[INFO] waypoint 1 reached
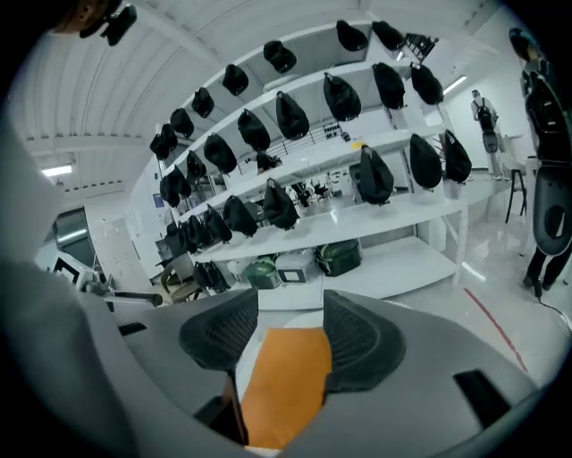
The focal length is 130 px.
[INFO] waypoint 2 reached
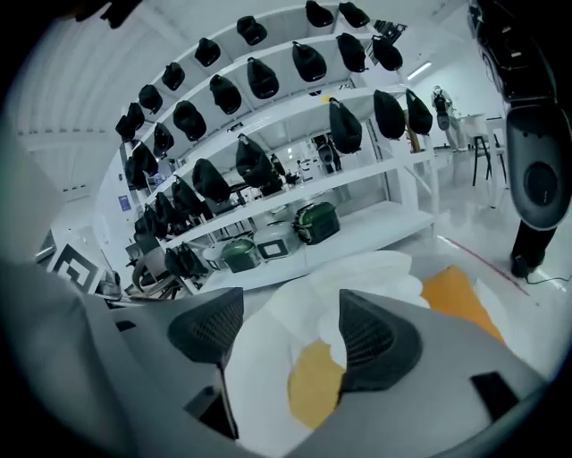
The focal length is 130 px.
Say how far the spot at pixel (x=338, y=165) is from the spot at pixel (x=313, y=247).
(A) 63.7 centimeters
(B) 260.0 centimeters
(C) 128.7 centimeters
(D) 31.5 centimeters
(B)
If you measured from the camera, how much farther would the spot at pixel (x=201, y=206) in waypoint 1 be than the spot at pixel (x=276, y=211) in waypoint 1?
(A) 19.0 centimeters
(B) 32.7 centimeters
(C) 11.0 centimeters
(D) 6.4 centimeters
(A)
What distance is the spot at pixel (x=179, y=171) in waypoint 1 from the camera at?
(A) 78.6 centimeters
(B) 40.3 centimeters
(A)
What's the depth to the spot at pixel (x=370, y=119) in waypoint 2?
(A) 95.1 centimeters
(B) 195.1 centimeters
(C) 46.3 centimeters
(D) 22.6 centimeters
(A)
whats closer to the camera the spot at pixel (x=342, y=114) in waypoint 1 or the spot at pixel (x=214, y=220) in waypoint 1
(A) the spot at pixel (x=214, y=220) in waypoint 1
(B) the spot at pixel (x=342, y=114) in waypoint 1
(B)
